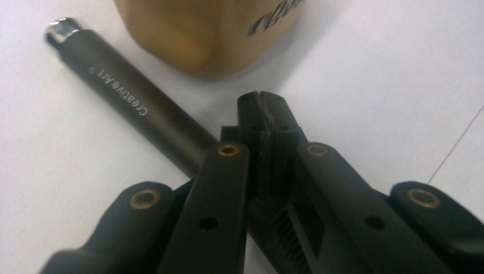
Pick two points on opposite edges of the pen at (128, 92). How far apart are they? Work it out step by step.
Real size: about 1.7 cm
Edges: (115, 107), (144, 75)
Size in pixels = sqrt((144 - 115)^2 + (107 - 75)^2) = 43 px
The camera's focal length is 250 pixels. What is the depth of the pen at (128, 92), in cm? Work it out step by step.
Depth = focal length * real size / size in pixels = 250 * 1.7 / 43 = 9.9 cm
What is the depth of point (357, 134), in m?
0.11
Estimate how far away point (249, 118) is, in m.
0.09
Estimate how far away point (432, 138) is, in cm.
11.4
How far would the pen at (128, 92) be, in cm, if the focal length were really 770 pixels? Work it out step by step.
Depth = focal length * real size / size in pixels = 770 * 1.7 / 43 = 30.4 cm
